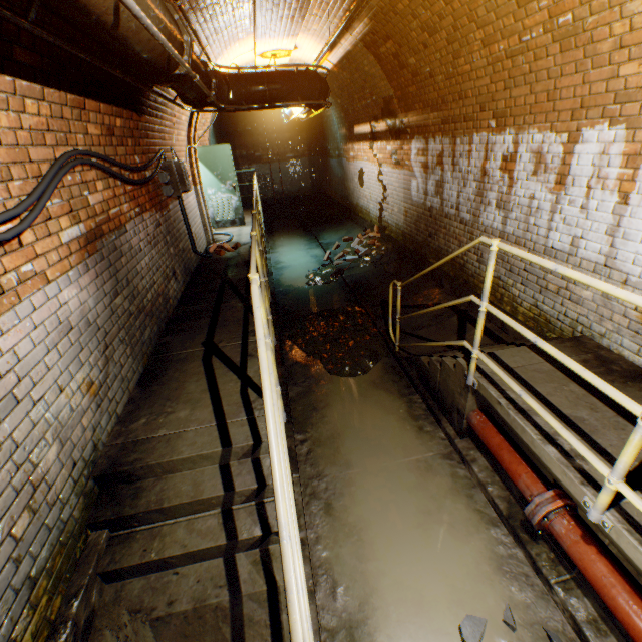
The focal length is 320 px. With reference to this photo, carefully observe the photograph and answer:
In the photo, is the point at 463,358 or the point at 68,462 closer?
the point at 68,462

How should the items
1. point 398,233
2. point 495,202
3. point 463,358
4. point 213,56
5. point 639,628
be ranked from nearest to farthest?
1. point 639,628
2. point 463,358
3. point 495,202
4. point 213,56
5. point 398,233

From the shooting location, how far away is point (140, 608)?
2.04 meters

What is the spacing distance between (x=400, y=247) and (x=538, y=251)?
12.7 ft

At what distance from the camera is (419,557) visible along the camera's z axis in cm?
258

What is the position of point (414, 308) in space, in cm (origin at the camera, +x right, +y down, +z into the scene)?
(168, -22, 574)

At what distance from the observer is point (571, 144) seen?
307 centimetres

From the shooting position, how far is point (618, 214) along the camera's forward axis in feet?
9.15

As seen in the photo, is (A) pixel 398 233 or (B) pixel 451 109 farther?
(A) pixel 398 233

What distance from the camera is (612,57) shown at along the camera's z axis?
2518 millimetres

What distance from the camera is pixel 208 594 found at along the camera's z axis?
6.82ft

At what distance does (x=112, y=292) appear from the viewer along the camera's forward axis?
3.06 metres

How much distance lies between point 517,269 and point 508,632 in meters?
3.58

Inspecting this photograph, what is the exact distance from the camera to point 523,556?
2525 millimetres

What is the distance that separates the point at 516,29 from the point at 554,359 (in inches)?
127

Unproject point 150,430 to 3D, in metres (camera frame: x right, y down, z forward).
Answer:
(-1.42, 0.92, 2.69)

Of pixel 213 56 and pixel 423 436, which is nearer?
pixel 423 436

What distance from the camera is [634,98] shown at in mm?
2479

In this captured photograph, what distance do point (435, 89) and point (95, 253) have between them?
512 centimetres

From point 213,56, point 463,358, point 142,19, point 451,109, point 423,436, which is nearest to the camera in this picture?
point 142,19

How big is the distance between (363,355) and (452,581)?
2.83m

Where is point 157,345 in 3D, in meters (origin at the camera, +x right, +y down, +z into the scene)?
(-1.98, 0.30, 3.90)

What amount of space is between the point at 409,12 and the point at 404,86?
1.51 metres
